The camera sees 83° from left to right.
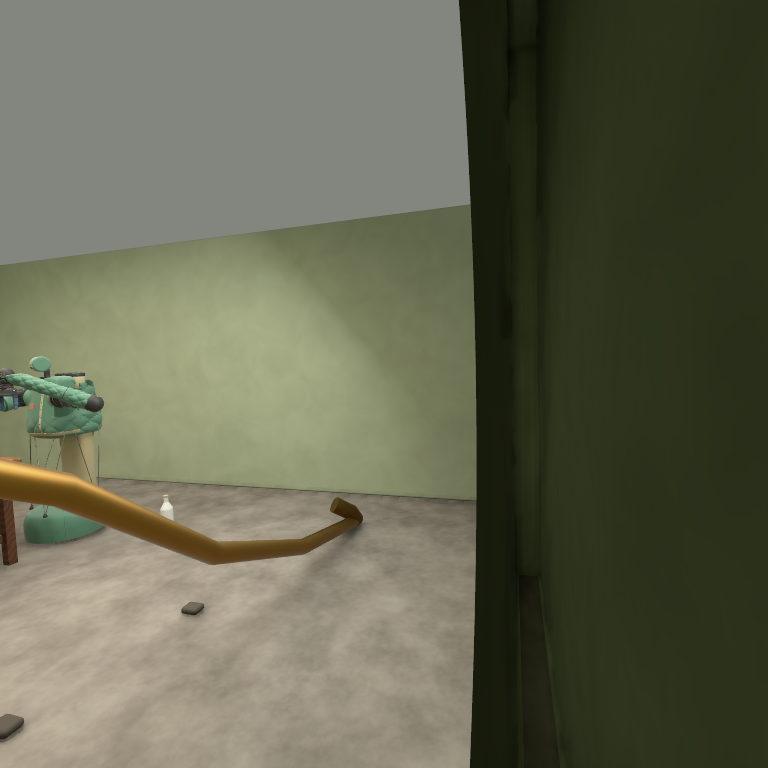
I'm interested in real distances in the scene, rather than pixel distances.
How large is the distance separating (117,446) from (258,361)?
211.9 centimetres

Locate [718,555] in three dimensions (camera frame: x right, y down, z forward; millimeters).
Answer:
(255, 131, 330)

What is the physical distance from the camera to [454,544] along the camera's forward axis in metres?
3.022

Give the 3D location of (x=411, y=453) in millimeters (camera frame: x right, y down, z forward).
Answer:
(254, 642, 4008)

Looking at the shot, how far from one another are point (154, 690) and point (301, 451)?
2630 millimetres

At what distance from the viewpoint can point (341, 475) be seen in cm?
422.4

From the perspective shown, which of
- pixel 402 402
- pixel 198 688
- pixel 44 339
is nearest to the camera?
pixel 198 688

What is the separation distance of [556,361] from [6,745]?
236.1 cm

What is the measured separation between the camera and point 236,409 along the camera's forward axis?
14.790 feet

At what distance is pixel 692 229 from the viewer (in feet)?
1.210

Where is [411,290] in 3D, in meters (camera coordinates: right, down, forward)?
(0.247, -0.841, 3.900)

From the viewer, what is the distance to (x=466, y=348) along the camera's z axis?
3.799 meters

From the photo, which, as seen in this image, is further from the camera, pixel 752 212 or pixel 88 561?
pixel 88 561

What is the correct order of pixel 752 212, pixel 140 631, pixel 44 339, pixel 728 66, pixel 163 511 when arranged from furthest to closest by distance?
pixel 44 339, pixel 163 511, pixel 140 631, pixel 728 66, pixel 752 212

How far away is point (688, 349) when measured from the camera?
1.249 ft

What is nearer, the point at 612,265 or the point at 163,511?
the point at 612,265

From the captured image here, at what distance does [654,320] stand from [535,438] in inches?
85.47

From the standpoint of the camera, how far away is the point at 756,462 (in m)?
0.277

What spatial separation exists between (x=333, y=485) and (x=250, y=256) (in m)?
2.421

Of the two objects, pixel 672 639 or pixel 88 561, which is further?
pixel 88 561

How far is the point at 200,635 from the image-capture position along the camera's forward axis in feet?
6.921

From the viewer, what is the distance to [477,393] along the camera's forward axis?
0.020 meters

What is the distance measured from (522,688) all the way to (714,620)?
68.16 inches
